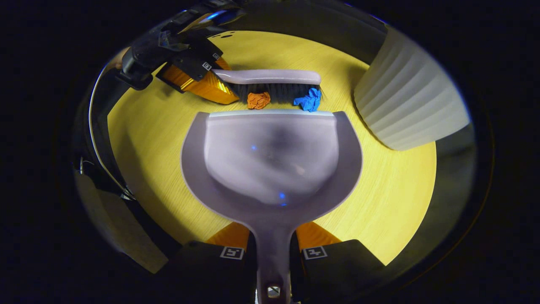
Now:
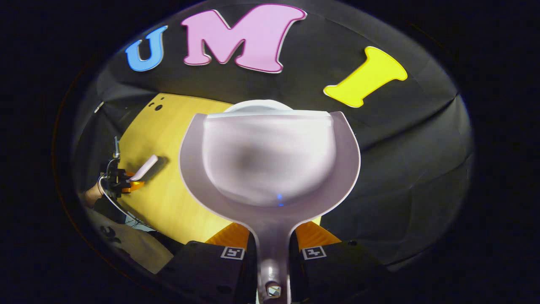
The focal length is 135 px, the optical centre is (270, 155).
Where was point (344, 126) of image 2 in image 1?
moved
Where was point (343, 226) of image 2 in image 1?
hidden
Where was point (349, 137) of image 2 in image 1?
moved
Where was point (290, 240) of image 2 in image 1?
on the gripper
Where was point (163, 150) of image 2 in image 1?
hidden
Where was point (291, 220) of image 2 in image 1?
moved
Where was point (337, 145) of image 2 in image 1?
moved
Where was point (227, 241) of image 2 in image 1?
on the gripper
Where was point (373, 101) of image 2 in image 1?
out of view
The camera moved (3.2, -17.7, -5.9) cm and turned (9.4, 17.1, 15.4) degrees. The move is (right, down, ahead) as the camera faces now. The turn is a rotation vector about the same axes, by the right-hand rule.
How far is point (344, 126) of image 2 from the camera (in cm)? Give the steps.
In image 1: it moved, so can't triangulate
Depth by eye ≈ 15.1 cm
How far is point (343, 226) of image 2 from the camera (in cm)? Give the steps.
In image 1: hidden, so can't triangulate
Depth by eye ≈ 64.2 cm
